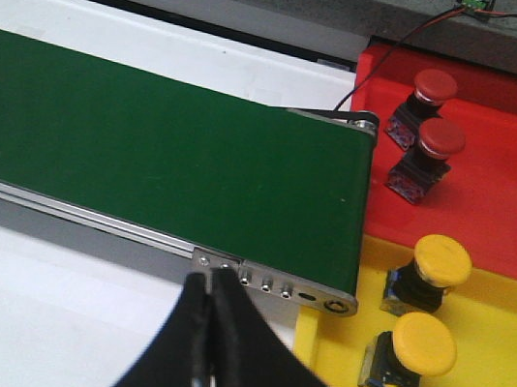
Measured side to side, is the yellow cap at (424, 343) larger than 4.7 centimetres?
No.
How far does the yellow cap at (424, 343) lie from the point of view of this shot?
The camera is 29 centimetres from the yellow cap at (424, 343).
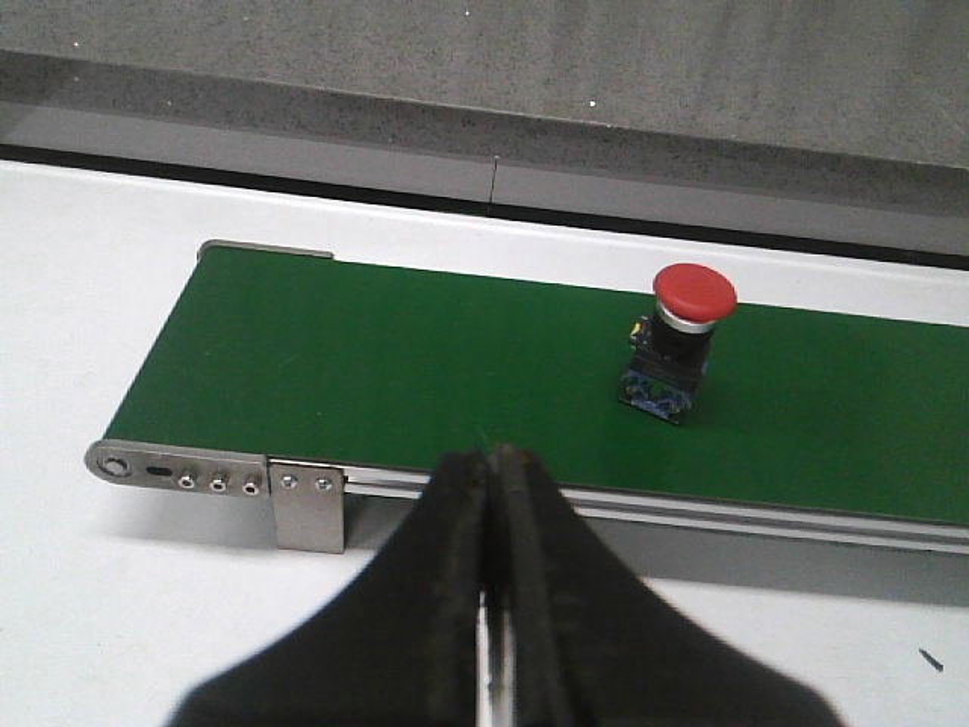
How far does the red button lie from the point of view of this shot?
The camera is 34 centimetres from the red button.
